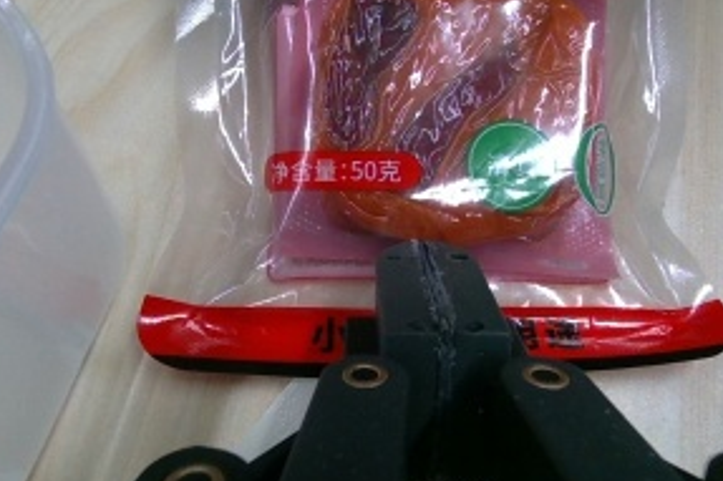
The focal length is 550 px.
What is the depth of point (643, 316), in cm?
9.5
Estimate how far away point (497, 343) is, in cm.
7.3
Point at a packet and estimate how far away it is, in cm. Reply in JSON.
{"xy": [429, 96], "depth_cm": 10.1}
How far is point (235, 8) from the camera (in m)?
0.121
